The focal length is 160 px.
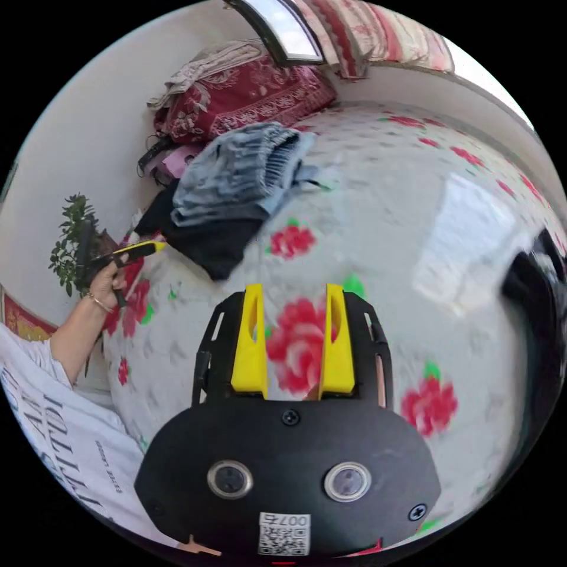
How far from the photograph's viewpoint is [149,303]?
35.1 centimetres

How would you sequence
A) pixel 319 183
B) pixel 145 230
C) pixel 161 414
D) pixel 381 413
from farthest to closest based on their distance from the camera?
1. pixel 145 230
2. pixel 319 183
3. pixel 161 414
4. pixel 381 413

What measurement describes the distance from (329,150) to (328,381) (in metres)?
0.560

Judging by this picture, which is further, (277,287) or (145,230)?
(145,230)

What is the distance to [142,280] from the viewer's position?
0.421 meters

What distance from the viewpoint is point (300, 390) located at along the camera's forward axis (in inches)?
6.59

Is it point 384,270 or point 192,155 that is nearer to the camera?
point 384,270

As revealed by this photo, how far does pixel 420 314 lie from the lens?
0.154 metres

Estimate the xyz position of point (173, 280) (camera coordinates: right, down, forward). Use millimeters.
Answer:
(-264, -23, 342)

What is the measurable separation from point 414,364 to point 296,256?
0.211m

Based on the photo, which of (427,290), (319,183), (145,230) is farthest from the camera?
(145,230)

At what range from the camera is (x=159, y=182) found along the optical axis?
0.649 meters

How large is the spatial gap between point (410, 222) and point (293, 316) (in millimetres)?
235

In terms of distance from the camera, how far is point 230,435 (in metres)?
0.038

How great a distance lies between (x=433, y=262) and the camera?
17.0 centimetres

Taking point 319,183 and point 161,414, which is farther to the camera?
point 319,183

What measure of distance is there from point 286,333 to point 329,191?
28.2 cm

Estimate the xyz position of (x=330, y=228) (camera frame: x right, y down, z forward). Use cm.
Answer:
(7.3, -10.0, 25.0)

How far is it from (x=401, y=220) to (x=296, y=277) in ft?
0.640

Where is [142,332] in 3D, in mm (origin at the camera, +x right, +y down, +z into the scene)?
(-359, 104, 319)

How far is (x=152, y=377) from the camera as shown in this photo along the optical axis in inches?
9.82

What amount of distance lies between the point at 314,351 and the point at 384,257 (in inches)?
6.05

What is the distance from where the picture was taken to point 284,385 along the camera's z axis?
0.175m
